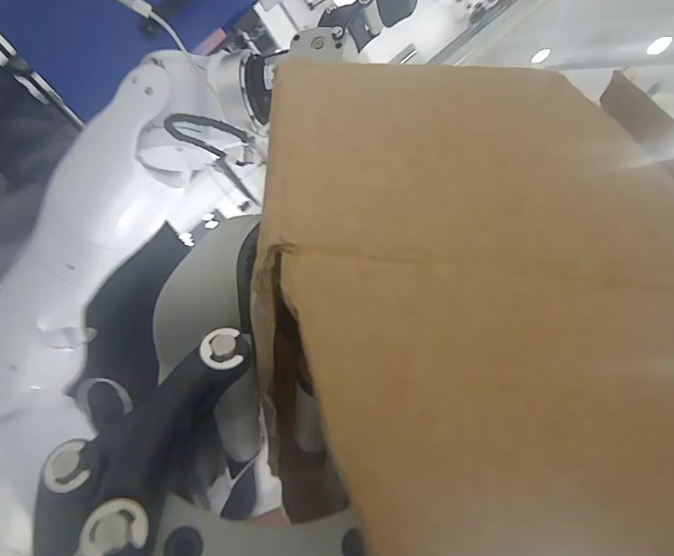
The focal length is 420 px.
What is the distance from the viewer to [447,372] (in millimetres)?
75

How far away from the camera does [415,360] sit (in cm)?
7.5

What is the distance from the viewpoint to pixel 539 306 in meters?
0.09

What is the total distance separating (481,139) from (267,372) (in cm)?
8.1

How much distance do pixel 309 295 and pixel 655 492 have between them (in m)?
0.06

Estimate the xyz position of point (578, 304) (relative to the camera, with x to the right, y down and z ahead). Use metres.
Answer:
(0.047, 0.005, 0.087)

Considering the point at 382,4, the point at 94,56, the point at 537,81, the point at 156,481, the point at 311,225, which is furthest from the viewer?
the point at 94,56

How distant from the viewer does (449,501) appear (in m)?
0.07

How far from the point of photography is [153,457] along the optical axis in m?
0.07

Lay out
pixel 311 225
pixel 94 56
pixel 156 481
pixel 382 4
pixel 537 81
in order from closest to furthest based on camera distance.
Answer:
pixel 156 481 → pixel 311 225 → pixel 537 81 → pixel 382 4 → pixel 94 56

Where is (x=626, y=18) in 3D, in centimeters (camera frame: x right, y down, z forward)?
(338.1, -301.4, 495.6)

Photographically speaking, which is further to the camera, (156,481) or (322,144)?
(322,144)

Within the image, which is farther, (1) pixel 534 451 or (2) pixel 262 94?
(2) pixel 262 94

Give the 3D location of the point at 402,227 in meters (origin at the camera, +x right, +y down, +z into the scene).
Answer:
(0.014, -0.011, 0.092)

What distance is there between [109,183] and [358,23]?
25.2 centimetres

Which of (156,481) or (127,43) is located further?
(127,43)

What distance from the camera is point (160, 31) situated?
0.49 metres

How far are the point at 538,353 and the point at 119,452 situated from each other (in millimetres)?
76

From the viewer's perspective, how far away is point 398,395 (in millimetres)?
72

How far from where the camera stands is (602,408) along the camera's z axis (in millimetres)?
76

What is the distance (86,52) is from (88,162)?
23.6 centimetres

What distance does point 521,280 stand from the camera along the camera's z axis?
3.48 inches
